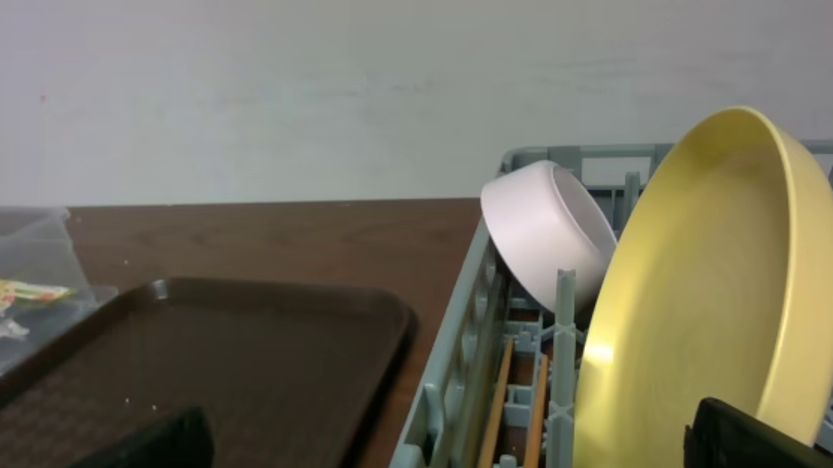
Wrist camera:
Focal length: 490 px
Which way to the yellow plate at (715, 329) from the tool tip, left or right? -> Right
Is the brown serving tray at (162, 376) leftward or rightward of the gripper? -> Left
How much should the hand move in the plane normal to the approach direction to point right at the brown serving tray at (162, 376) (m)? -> Left 0.221 meters, then down 0.164 meters
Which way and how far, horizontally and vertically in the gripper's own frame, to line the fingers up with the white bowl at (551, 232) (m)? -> Right 0.068 meters, then down 0.036 meters
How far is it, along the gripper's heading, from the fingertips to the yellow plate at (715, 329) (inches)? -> 3.9 inches
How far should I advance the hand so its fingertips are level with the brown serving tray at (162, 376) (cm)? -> 23.5 centimeters
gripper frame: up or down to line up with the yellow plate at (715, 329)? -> Down
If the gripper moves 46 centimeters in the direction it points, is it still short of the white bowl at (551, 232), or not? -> No
